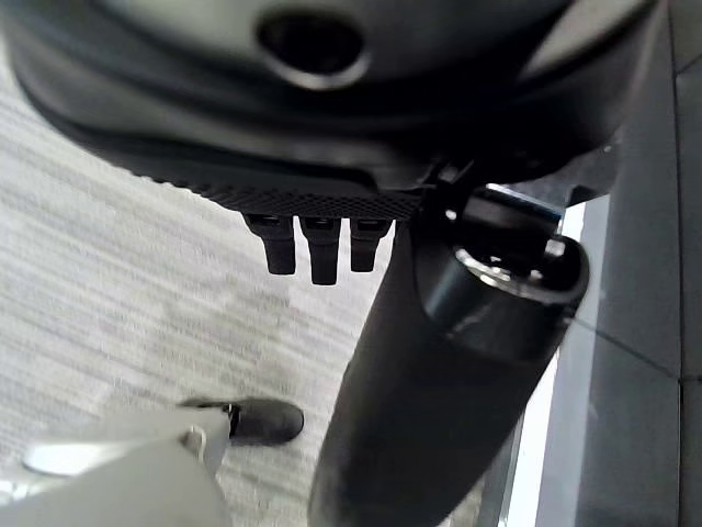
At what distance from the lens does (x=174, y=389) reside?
1.607ft

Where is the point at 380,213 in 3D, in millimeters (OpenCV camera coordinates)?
(3, -15, 79)

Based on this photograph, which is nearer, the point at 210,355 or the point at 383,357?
the point at 383,357

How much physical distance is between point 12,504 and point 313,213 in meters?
0.160

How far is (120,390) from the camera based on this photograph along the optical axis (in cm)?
47.0

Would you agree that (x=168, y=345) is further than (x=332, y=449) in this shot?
Yes

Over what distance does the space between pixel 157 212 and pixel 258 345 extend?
0.886 feet

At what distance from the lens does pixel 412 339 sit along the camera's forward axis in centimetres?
6.2

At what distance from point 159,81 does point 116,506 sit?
0.178m

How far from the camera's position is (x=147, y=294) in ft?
1.667

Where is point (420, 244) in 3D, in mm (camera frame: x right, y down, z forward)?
(10, -6, 62)

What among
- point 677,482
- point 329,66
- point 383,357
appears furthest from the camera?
point 677,482

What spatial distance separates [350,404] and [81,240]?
0.600m

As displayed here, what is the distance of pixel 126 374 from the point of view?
1.563 feet

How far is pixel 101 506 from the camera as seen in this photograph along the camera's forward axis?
138 mm

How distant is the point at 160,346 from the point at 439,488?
53.7 cm

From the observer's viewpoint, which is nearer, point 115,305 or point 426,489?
point 426,489

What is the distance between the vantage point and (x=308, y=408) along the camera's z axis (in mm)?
542

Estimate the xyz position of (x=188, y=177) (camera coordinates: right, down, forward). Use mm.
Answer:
(-33, -18, 62)

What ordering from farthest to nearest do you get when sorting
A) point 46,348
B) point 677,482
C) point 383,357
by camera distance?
point 677,482
point 46,348
point 383,357

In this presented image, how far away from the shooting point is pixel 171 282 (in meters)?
0.523

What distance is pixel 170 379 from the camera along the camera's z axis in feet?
1.611

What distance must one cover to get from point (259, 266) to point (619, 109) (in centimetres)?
57.0
